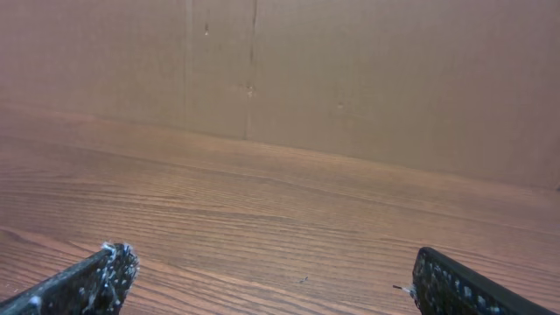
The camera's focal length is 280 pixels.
> What's the depth to the surface at x=71, y=182?
43.1 cm
> nearer the camera? the surface at x=21, y=287 or the surface at x=83, y=282
The surface at x=83, y=282
> please estimate depth for the surface at x=161, y=23
58.5 cm
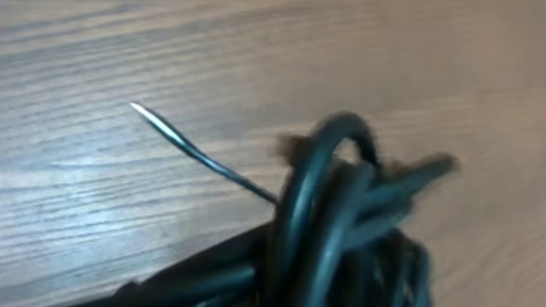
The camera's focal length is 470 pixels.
> What's the depth to the surface at x=26, y=162?
31.9 cm
> nearer the camera? the surface at x=519, y=106 or the surface at x=465, y=287
The surface at x=465, y=287
> please estimate depth for the surface at x=243, y=42
41.3 cm
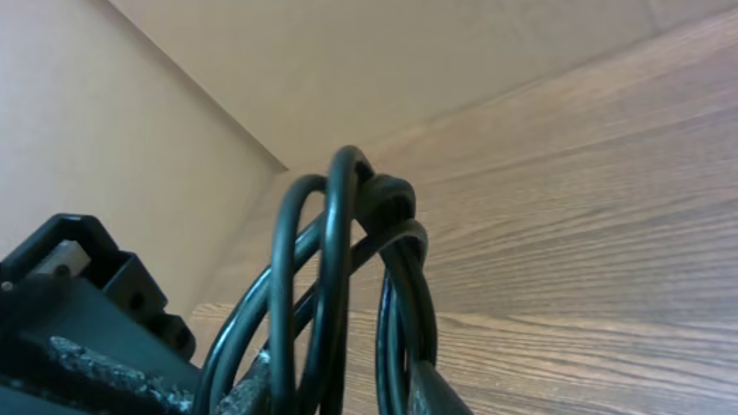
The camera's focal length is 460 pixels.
> What's the depth to the surface at x=225, y=110?
105.0 cm
> nearer the camera? the surface at x=324, y=296 or the surface at x=598, y=113
The surface at x=324, y=296
> please estimate depth for the surface at x=643, y=148
45.9 cm
